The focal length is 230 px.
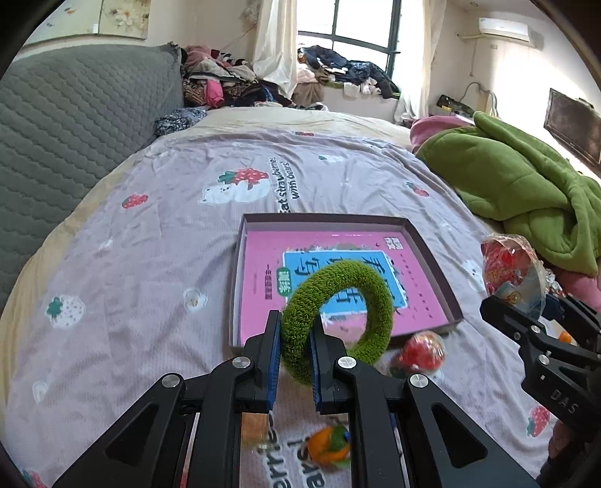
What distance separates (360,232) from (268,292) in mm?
201

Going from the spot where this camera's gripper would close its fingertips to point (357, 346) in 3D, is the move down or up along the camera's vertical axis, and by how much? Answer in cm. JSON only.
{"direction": "down", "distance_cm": 2.0}

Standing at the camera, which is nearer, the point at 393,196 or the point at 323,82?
the point at 393,196

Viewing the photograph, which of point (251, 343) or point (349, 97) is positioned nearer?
point (251, 343)

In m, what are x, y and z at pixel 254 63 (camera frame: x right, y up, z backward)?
(-0.409, 1.866, -1.617)

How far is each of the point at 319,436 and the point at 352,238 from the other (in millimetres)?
305

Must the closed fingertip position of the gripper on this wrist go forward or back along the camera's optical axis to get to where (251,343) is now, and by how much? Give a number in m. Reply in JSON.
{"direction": "back", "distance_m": 0.041}

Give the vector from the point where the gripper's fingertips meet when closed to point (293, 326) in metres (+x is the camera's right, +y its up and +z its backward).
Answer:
(-0.001, 0.004, 0.031)

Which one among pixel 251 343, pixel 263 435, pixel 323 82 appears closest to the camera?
pixel 251 343

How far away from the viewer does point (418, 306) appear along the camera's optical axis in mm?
295

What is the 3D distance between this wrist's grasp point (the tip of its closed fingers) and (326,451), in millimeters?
134

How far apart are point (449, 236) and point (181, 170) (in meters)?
0.66

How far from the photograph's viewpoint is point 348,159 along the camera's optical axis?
0.63 meters

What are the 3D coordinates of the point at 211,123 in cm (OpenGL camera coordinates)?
(-43.2, 68.0, -97.6)

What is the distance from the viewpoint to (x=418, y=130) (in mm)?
706

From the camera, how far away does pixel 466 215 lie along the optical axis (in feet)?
1.52

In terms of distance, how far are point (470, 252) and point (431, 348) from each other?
12.54 inches

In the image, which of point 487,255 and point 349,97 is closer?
point 487,255

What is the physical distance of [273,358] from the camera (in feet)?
0.26

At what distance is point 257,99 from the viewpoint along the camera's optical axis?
1.49m

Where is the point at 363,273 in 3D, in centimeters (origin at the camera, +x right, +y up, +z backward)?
(3.6, -0.8, -12.1)

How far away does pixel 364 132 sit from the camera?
0.99 meters

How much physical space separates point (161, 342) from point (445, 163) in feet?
2.85

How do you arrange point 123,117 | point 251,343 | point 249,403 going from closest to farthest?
point 249,403 → point 251,343 → point 123,117

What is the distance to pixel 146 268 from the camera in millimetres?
298

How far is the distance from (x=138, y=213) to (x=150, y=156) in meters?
0.35

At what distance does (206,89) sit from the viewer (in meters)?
1.23
